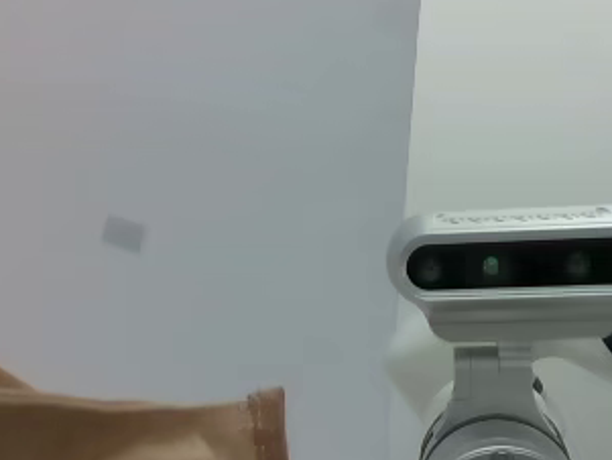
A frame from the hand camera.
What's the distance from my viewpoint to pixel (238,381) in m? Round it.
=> 0.91
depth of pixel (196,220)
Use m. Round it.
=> 0.92
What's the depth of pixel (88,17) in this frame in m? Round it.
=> 0.92
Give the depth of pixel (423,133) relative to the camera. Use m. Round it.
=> 1.92
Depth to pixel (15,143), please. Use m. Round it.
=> 0.92
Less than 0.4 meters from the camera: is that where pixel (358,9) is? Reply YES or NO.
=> NO
